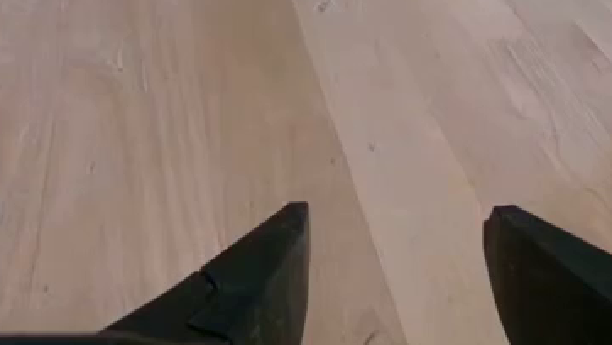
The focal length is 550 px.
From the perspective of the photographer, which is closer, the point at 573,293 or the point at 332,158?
the point at 573,293

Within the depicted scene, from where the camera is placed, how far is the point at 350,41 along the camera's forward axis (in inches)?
9.93

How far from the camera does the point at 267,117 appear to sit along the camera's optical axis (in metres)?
0.203

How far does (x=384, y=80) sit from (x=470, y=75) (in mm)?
50

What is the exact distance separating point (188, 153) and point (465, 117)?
4.76 inches

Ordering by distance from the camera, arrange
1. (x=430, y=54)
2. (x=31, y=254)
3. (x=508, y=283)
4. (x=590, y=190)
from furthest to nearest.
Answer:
(x=430, y=54)
(x=590, y=190)
(x=31, y=254)
(x=508, y=283)

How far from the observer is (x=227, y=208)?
0.171 m

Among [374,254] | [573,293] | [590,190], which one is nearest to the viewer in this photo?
[573,293]

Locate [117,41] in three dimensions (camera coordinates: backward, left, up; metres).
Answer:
(-0.211, 0.071, 0.050)

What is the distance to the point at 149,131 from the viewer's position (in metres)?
0.185

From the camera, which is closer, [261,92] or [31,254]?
[31,254]

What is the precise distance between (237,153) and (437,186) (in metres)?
0.073

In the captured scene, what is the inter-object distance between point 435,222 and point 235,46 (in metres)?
0.108

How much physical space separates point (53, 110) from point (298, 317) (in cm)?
12.4

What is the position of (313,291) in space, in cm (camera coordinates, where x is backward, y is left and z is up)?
(-16.0, -0.2, -3.4)

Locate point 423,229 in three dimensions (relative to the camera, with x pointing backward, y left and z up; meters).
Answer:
(-0.186, -0.040, -0.019)

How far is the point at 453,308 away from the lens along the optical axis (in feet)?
0.548

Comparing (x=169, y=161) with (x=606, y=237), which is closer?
(x=169, y=161)

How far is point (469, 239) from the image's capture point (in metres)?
0.188

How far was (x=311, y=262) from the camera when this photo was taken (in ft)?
0.545

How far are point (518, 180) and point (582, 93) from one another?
95 mm

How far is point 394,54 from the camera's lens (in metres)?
0.254

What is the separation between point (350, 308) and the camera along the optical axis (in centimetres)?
15.9
